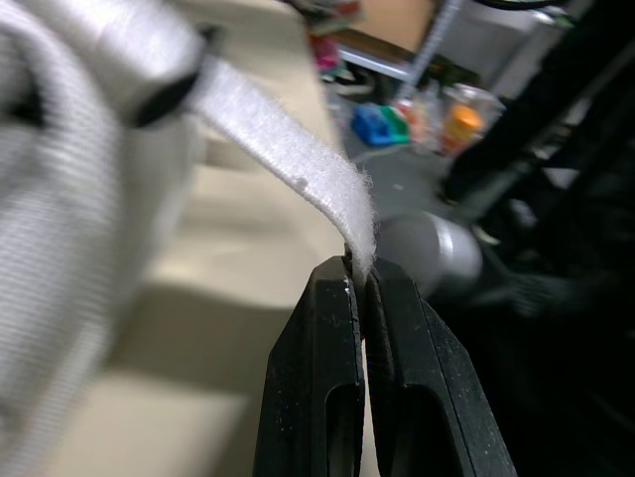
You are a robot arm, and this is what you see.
Where along the depth axis is the point at (357, 206), counting from the camera? I need it in inches. Roughly is fine. Write numbers in words.
three inches
Where in the image can you see the white woven strap? Don't guess: give "null" if it isn't shown.
(283, 145)
Is distance camera to the point at (286, 397) smaller than 4 inches?
yes
